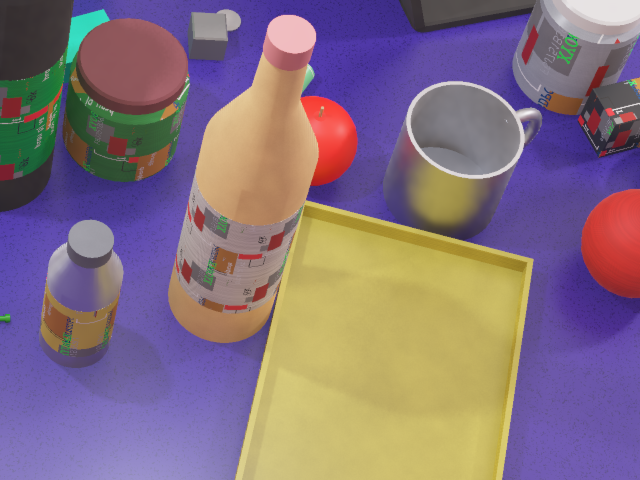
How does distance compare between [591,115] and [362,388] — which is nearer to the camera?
[362,388]

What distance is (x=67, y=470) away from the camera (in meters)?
1.390

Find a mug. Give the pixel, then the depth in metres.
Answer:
(457, 144), 1.593 metres

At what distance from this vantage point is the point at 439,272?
1534 millimetres

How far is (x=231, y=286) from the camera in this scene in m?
1.407

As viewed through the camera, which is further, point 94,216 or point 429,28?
point 429,28

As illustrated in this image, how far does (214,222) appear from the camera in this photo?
135.7cm

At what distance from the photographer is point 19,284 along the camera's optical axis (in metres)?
1.464

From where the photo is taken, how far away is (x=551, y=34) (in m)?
1.582

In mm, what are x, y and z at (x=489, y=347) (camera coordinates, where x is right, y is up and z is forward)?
(124, -79, 1505)

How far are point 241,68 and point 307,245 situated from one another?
0.562 feet

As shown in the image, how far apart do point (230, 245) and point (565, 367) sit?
293mm

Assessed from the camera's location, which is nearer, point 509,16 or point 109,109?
point 109,109

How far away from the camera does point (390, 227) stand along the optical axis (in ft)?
5.027

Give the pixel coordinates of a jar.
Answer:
[125,100]

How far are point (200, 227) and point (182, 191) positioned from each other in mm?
165

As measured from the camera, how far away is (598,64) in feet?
5.210

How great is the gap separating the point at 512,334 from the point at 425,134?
17.5 centimetres

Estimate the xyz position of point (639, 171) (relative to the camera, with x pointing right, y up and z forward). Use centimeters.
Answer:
(25.3, 5.4, 162.8)
